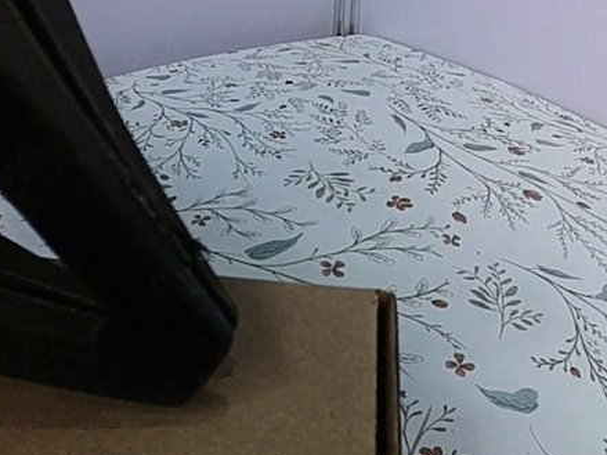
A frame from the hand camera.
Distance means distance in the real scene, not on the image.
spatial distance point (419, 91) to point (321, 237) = 28.9 centimetres
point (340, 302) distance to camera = 8.3 centimetres
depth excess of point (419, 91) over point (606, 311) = 26.7 centimetres
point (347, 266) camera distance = 24.7 centimetres
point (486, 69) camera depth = 56.4 centimetres
